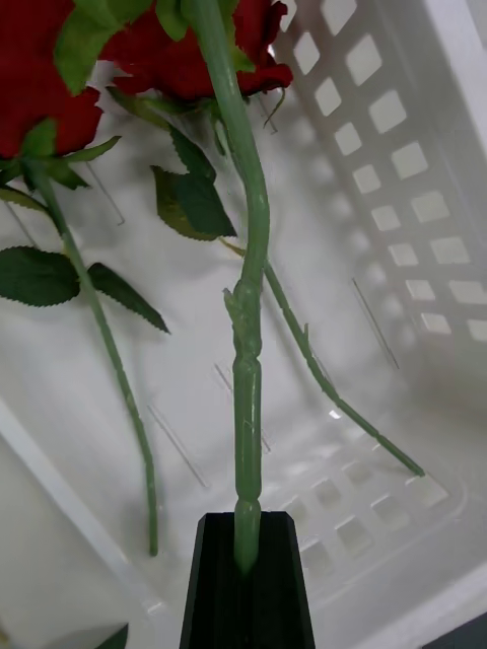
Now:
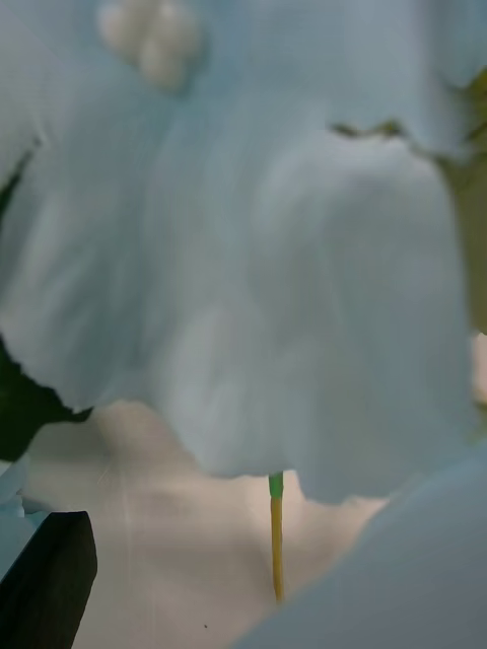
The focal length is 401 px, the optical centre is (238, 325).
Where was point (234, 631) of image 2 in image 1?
out of view
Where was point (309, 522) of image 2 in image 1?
out of view
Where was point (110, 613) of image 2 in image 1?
out of view
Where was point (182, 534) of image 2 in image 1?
out of view
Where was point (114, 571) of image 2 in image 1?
out of view
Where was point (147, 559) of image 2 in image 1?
out of view
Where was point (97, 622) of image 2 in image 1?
out of view
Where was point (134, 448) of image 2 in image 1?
out of view
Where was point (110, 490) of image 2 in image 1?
out of view
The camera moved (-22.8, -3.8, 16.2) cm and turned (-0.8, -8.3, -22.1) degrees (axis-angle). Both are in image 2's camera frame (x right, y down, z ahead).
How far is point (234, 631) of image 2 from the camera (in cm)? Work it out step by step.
Match in image 1: out of view, so can't triangulate
Depth by eye ≈ 13.5 cm
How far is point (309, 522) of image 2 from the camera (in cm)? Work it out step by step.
Match in image 1: out of view, so can't triangulate
Depth by eye ≈ 12.5 cm
